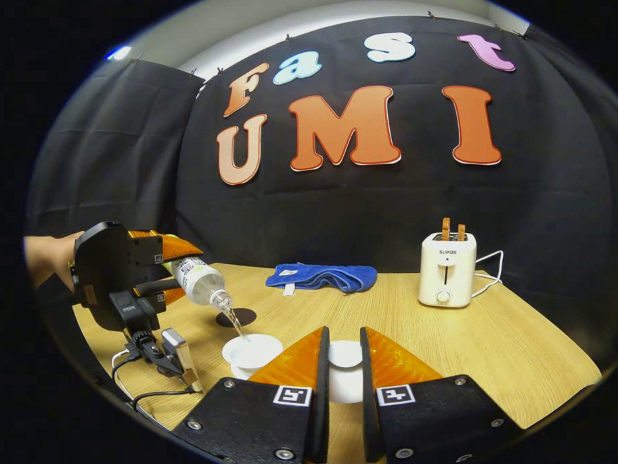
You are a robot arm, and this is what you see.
the spot at (489, 219) camera depth	43.1 cm
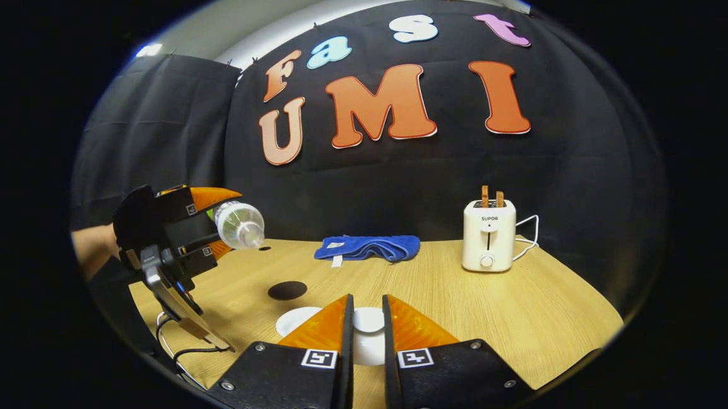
the spot at (264, 259) camera depth	63.2 cm
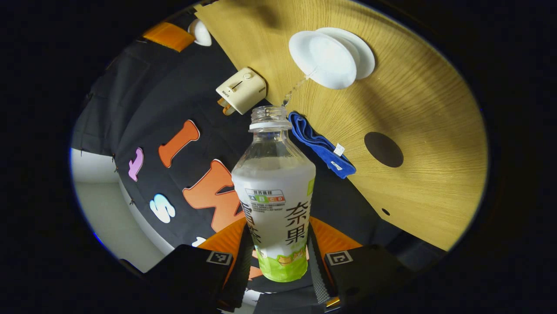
the spot at (371, 234) camera depth	49.9 cm
